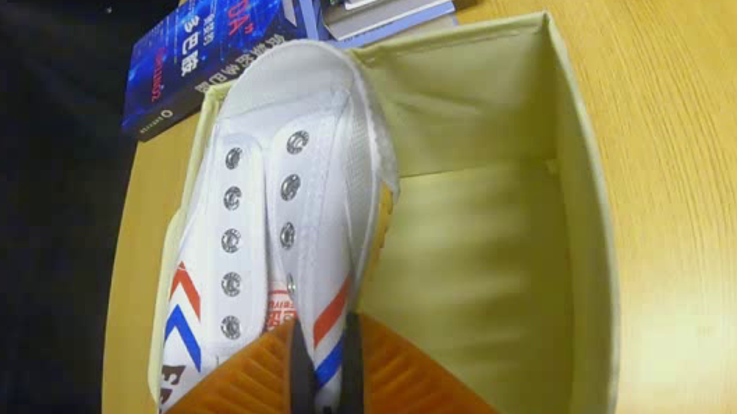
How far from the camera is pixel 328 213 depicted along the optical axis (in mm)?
140

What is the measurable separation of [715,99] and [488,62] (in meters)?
0.233

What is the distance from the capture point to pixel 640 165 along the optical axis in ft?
0.986

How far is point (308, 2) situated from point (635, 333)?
1.448ft

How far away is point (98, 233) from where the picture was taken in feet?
2.757

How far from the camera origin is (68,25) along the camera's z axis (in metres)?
0.725

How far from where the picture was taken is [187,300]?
0.146 meters

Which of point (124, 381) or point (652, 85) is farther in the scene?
point (124, 381)

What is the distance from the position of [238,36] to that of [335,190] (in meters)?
0.366

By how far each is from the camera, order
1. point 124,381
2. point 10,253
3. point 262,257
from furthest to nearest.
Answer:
point 10,253 → point 124,381 → point 262,257

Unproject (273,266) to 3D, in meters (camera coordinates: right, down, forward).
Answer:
(-0.030, 0.023, 0.145)

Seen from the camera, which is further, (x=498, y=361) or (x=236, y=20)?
(x=236, y=20)

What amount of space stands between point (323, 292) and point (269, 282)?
0.81 inches

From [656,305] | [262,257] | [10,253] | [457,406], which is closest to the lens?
[457,406]

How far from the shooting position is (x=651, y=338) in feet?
0.851

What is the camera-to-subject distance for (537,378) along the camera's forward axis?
0.281 meters

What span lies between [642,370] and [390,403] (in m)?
0.252

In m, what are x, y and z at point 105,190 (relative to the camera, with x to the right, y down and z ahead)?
(-0.559, -0.024, 0.864)

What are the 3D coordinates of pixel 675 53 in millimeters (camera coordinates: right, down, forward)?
(269, -137, 308)

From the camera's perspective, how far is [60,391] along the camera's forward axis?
2.233 ft

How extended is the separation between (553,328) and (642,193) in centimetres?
12.7

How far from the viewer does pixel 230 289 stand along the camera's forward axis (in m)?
0.145

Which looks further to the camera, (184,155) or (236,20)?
(184,155)
